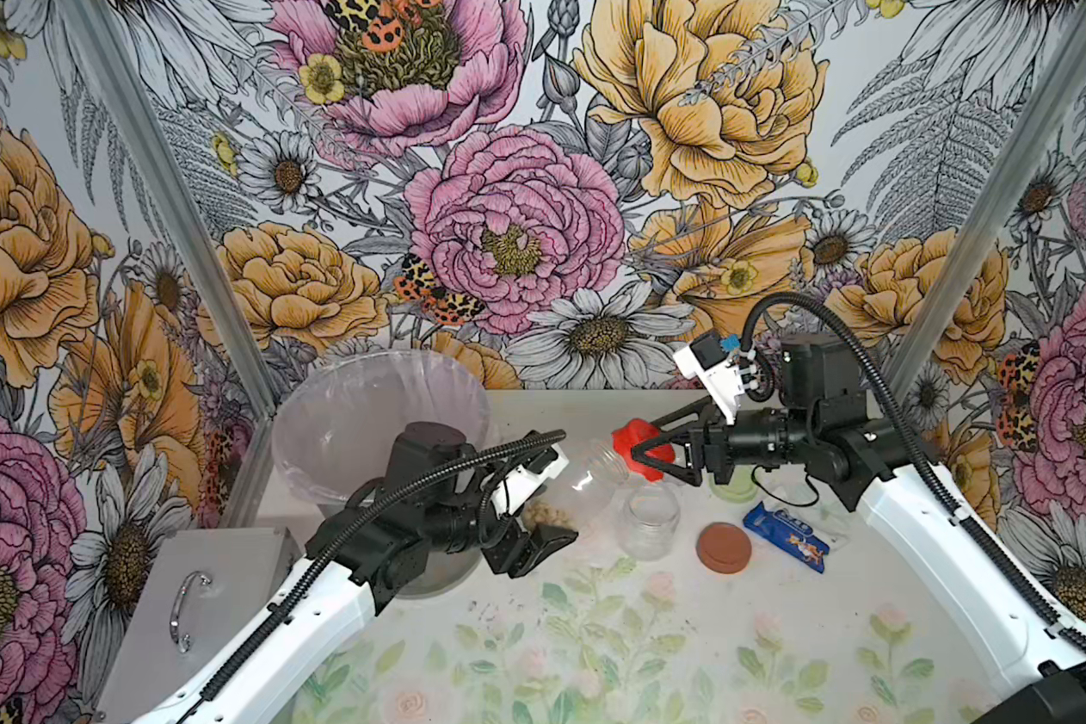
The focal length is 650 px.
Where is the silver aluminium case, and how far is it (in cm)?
(194, 582), 77.7 cm
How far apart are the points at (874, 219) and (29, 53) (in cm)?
110.4
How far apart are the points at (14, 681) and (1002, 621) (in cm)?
91.5
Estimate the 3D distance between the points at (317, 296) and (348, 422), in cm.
33.9
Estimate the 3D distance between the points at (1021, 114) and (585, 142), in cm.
59.1
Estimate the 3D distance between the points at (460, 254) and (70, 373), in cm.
55.2
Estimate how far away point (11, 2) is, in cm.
68.2
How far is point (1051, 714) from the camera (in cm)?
40.8
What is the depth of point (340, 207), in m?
0.987
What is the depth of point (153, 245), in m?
0.928
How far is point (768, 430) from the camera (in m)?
0.644
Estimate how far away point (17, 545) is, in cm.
68.6
